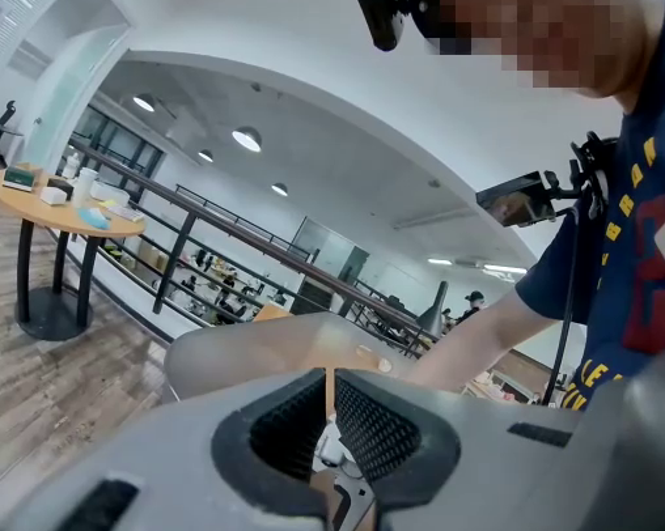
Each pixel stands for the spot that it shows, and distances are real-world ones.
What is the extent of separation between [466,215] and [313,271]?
393.8cm

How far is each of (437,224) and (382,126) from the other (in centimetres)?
420.0

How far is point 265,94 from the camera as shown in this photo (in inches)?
110.88

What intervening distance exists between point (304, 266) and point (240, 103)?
167.97 inches

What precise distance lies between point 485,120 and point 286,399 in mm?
2398

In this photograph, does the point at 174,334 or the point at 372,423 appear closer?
the point at 372,423

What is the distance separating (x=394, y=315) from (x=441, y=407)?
1.424m

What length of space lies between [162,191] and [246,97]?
331.2 centimetres

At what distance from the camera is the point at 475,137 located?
4.399 feet

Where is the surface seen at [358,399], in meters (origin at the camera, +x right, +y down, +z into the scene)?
(0.012, 0.063, 0.082)

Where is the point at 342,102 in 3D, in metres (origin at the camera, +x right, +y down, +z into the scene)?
(0.075, -1.173, 1.191)

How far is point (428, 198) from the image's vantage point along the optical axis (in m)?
4.044

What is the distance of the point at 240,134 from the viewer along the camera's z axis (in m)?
2.516

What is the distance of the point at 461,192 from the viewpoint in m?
1.465

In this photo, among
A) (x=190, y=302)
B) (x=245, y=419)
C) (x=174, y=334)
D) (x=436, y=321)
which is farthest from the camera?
(x=190, y=302)

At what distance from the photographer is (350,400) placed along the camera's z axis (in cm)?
8.9

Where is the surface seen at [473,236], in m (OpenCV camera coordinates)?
(3.432, -0.737, 4.230)

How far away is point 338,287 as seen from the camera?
1331 millimetres

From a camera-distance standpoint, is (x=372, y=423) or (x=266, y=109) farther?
(x=266, y=109)

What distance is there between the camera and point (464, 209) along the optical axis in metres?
3.579

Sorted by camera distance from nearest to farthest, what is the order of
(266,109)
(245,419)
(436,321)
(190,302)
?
1. (245,419)
2. (436,321)
3. (266,109)
4. (190,302)

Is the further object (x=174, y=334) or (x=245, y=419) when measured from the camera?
(x=174, y=334)

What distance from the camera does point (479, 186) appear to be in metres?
1.347
